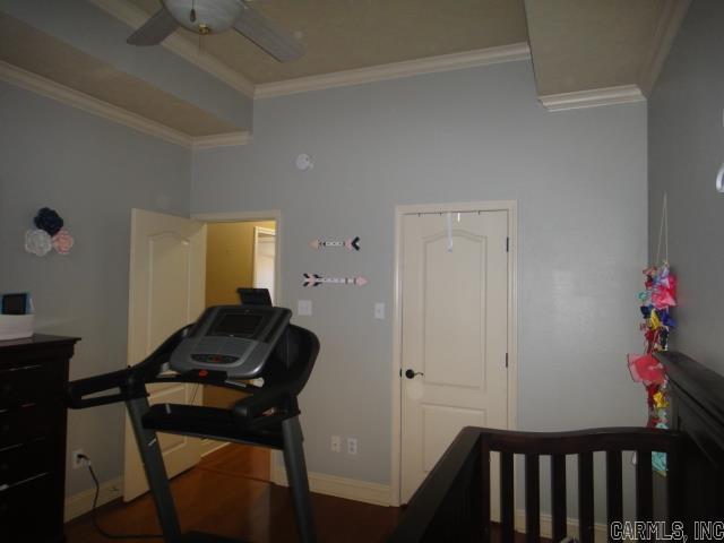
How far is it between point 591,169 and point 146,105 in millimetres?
2961

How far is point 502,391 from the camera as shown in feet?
9.53

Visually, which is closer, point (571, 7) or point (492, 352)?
point (571, 7)

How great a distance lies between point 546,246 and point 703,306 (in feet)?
4.30

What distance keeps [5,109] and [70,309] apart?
1237 millimetres

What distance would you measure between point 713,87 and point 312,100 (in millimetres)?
2669

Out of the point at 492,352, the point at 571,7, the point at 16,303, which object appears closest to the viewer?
the point at 571,7

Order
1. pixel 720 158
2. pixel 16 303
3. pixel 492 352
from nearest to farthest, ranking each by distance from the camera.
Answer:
pixel 720 158 → pixel 16 303 → pixel 492 352

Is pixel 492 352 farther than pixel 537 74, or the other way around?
pixel 492 352

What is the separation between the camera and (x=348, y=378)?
10.8ft

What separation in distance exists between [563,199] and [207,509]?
3.12m

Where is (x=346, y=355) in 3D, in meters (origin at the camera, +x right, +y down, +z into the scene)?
(-0.11, 0.62, 3.30)

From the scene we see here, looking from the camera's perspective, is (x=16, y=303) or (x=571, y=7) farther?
(x=16, y=303)

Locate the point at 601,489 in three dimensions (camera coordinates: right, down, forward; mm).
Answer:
(1437, 1308, 2684)

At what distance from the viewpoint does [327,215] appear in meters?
3.39

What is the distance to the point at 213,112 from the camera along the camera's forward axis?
3.24m

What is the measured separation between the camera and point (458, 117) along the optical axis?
306 centimetres

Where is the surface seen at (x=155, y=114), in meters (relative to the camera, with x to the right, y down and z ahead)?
(-1.51, -1.15, 3.27)

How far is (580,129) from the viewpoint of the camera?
2.77 metres

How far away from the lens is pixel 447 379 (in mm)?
3039

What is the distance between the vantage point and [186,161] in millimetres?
3838

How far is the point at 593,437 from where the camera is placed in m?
1.58

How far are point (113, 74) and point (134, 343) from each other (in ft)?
5.71
